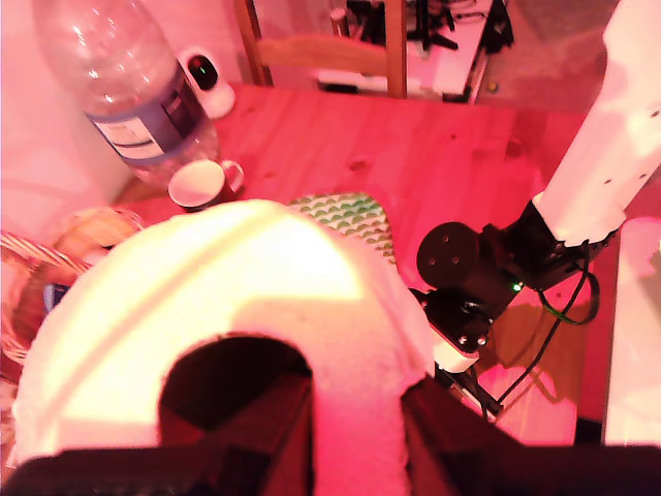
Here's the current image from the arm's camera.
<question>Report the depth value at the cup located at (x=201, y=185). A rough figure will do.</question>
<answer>Roughly 68cm.</answer>
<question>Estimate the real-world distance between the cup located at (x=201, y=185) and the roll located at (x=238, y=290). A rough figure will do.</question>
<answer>It's about 62cm.</answer>
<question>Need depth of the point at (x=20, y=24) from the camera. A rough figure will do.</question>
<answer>I'd estimate 57cm.</answer>
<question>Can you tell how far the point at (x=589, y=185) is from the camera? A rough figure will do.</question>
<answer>I'd say 35cm.</answer>
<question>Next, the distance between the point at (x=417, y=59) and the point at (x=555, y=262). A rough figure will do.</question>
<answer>Around 126cm, point to point.</answer>
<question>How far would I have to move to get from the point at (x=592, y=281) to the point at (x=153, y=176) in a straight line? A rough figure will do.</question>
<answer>Straight line: 64cm.</answer>
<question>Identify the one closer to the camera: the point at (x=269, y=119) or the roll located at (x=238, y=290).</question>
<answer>The roll located at (x=238, y=290) is the nearer one.</answer>
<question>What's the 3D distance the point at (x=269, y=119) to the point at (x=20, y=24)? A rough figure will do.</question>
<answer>That's roughly 38cm.</answer>
